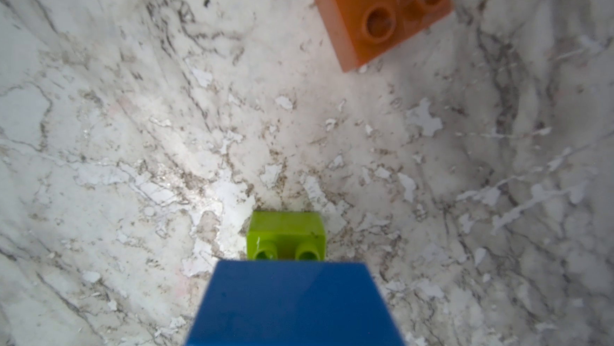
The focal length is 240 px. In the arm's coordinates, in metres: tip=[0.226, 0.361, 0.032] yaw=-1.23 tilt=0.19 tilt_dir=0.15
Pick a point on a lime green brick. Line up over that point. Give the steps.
Lime green brick: at (285, 235)
Going straight down, the gripper lands at: (278, 272)
Offset right in the image ≈ 0.002 m
Offset up in the image ≈ 0.029 m
Image right, in the arm's axes = (cos(yaw), sin(yaw)) = (cos(-1.23), sin(-1.23)) = (0.334, -0.942)
Image up, in the arm's axes = (-sin(yaw), cos(yaw)) = (0.942, 0.334)
Move = offset right × image right + offset up × image up = 0.002 × (0.334, -0.942) + 0.029 × (0.942, 0.334) = (0.028, 0.008) m
New position = tip + move = (0.226, 0.361) + (0.028, 0.008) = (0.254, 0.369) m
Length of the move = √(0.028² + 0.008²) = 0.029 m
Lined up before the move (within 0.02 m)? 0.029 ≥ 0.02, so no
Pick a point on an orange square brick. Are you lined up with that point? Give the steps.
Orange square brick: at (376, 8)
Going straight down, the gripper lands at: (278, 272)
Offset right in the image ≈ 0.026 m
Offset up in the image ≈ 0.101 m
Image right, in the arm's axes = (cos(yaw), sin(yaw)) = (cos(-1.23), sin(-1.23)) = (0.334, -0.942)
Image up, in the arm's axes = (-sin(yaw), cos(yaw)) = (0.942, 0.334)
Move = offset right × image right + offset up × image up = 0.026 × (0.334, -0.942) + 0.101 × (0.942, 0.334) = (0.104, 0.009) m
New position = tip + move = (0.226, 0.361) + (0.104, 0.009) = (0.330, 0.370) m
Length of the move = √(0.104² + 0.009²) = 0.104 m
Lined up (within 0.02 m)? 0.104 ≥ 0.02, so no
